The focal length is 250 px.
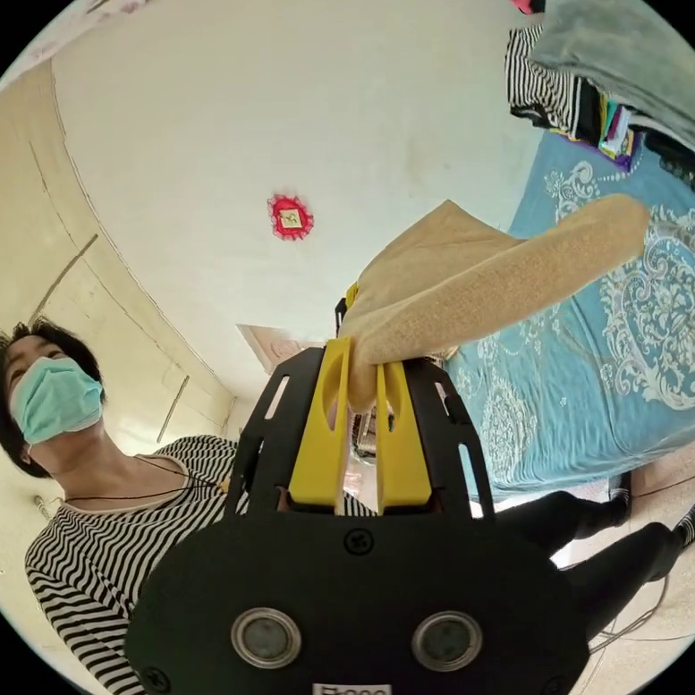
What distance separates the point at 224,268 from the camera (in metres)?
1.589

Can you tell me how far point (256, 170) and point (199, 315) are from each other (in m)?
1.565

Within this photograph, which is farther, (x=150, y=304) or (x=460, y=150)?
(x=150, y=304)

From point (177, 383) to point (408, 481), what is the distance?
10.861ft

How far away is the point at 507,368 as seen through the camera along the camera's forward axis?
2.962 ft

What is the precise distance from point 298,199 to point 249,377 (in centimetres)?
247.9

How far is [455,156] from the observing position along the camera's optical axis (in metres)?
0.798

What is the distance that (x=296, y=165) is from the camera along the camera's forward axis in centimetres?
96.3

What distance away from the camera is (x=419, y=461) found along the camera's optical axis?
0.066 m

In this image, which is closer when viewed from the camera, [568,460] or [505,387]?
[568,460]

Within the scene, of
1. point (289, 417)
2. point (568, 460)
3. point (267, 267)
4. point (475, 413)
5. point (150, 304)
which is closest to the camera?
point (289, 417)

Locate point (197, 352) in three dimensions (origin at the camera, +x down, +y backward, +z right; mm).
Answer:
(62, -2814, -1871)

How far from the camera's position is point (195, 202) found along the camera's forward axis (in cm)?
116.4

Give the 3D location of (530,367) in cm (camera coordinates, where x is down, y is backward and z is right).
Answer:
(6.8, -73.4, 64.0)

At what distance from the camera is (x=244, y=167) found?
98.7 cm

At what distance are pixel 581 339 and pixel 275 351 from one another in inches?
97.14

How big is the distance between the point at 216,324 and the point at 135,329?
0.887 m

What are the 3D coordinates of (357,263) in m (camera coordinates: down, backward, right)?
(-0.476, -1.376, 0.053)

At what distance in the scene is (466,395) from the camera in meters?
1.289

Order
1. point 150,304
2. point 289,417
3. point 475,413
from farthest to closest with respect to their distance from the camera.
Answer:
point 150,304 → point 475,413 → point 289,417

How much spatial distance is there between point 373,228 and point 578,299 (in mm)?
959

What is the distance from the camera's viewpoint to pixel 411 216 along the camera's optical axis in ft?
3.550

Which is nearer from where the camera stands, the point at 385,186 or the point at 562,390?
the point at 562,390
